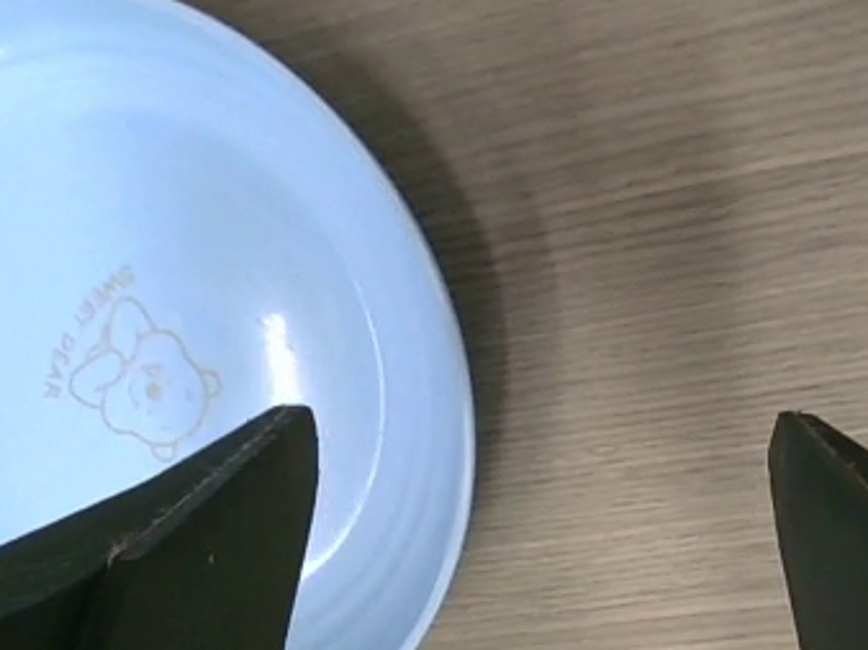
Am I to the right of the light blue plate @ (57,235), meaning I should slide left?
yes
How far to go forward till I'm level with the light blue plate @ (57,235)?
96 millimeters in the pointing direction.
